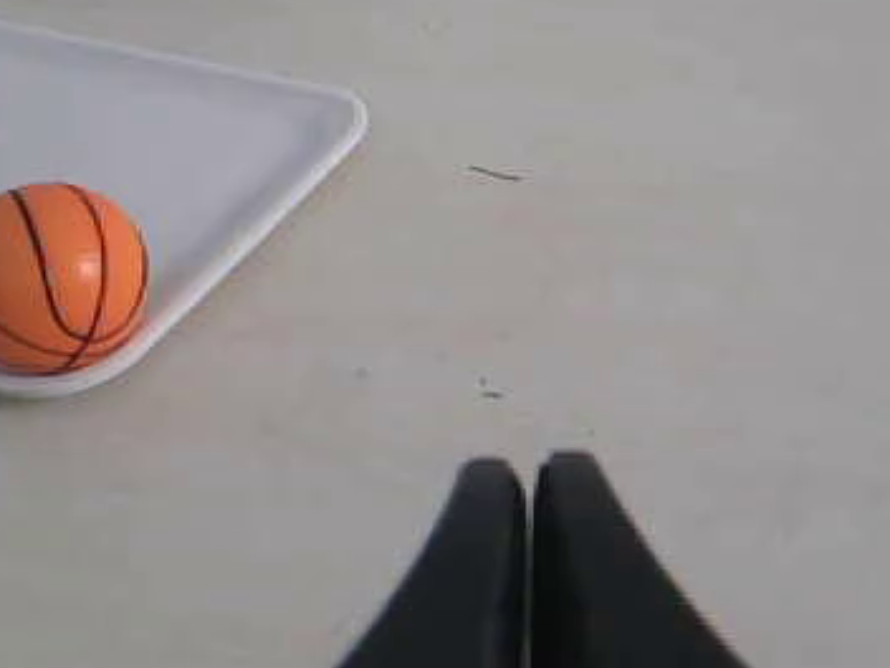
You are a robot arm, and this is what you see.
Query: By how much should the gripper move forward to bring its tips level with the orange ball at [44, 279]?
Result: 23.9 cm in the pointing direction.
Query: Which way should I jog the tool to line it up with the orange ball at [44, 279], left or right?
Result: My answer: left.
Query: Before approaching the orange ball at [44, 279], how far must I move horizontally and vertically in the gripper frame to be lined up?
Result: Move the gripper 14.0 cm to the left and 7.5 cm down.
